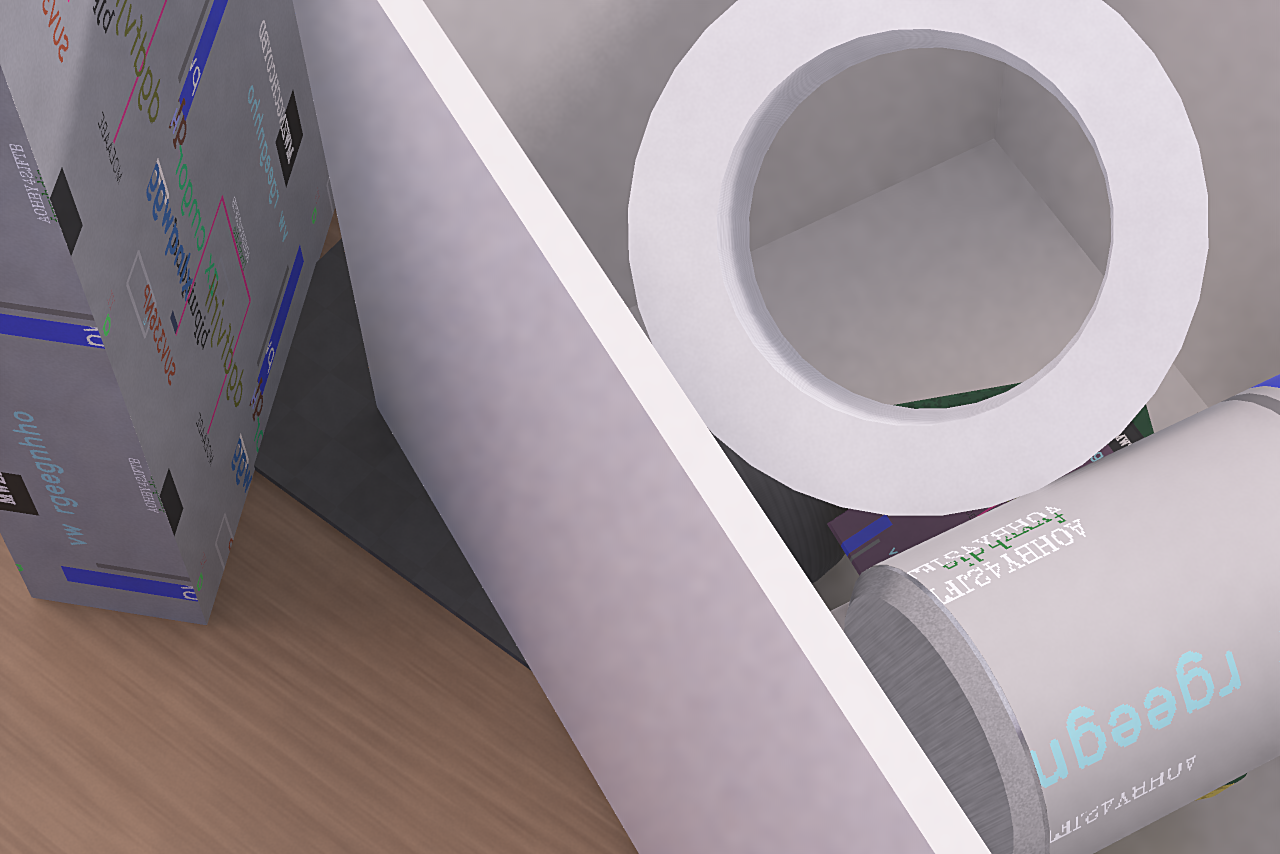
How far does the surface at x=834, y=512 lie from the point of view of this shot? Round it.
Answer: ~24 inches
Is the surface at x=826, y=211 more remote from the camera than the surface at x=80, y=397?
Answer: yes
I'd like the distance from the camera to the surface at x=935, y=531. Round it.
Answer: ~22 inches
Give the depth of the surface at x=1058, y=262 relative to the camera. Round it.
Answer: ~27 inches
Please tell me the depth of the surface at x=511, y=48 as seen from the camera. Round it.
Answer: ~23 inches
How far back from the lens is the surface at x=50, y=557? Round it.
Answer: ~25 inches
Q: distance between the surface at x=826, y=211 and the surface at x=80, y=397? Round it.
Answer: ~9 inches
